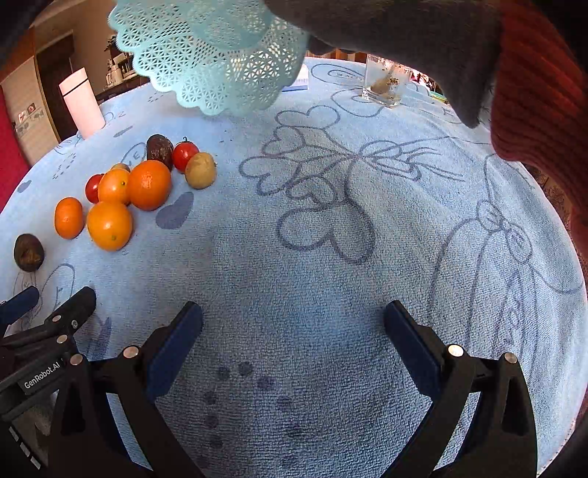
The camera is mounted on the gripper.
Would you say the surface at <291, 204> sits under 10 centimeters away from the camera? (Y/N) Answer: N
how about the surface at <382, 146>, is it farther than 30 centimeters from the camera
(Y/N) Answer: N
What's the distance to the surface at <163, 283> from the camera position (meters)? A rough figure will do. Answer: I'd say 0.12 meters.
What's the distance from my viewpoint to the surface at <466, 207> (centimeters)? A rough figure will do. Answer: It's about 15 centimeters away.
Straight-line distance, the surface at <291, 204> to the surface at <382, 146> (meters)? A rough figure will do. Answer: The distance is about 0.12 meters.
